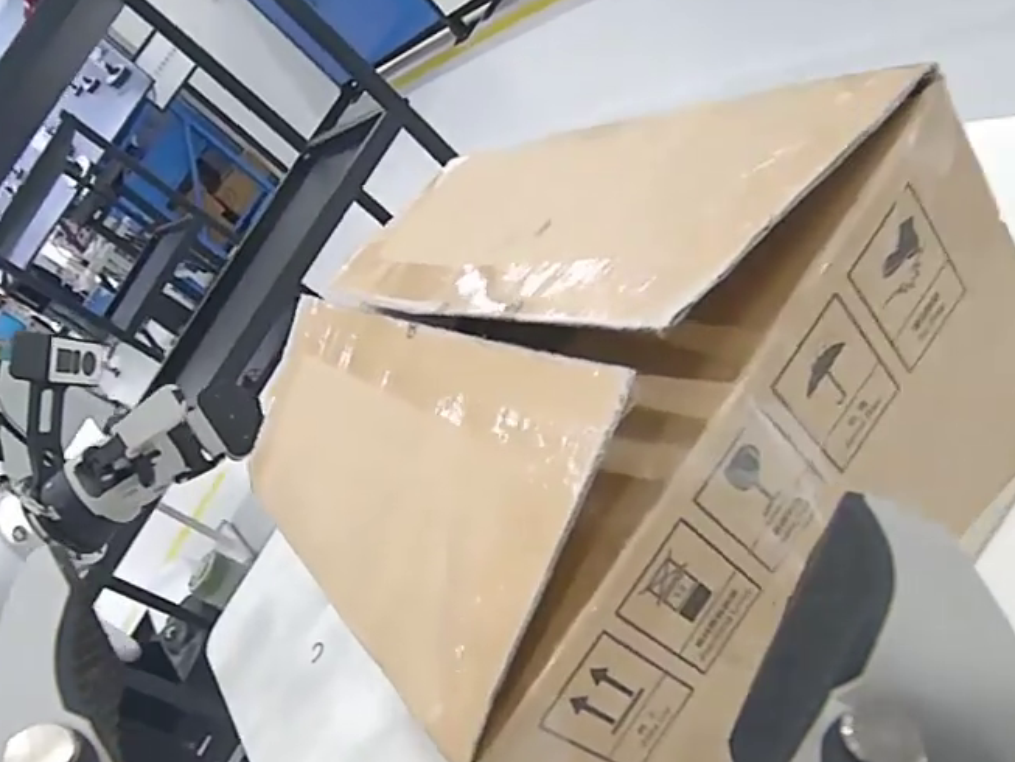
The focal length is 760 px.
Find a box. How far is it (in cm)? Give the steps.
Location: (656, 398)
Opposite edges: (416, 719), (926, 66)
Apparent size = sqrt((926 - 416)^2 + (719 - 66)^2) = 829 px
Physical size ≈ 24.3 cm
Depth = focal length * physical size / apparent size = 760 * 24.3 / 829 = 22.3 cm
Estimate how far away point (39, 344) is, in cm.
50.8
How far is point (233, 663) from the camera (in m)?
0.725
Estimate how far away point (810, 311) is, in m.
0.210
